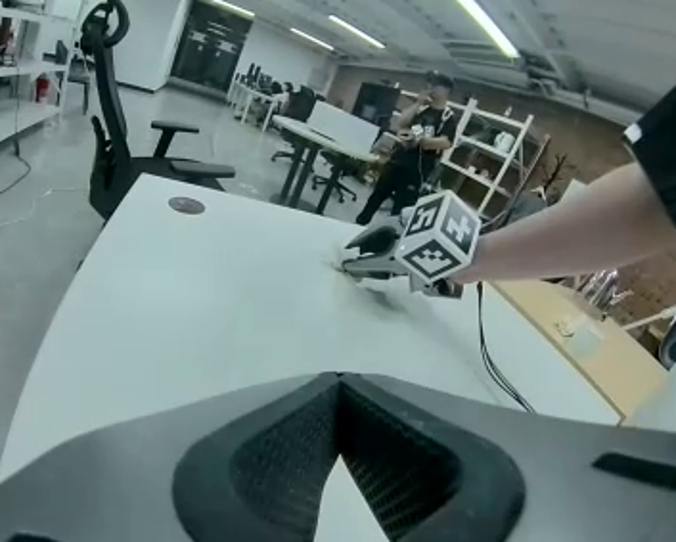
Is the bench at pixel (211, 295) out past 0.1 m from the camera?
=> yes
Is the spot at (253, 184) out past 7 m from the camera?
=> no
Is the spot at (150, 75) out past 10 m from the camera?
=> no
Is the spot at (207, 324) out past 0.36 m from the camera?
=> no
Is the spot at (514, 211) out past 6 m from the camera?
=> no
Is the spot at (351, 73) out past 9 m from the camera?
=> no
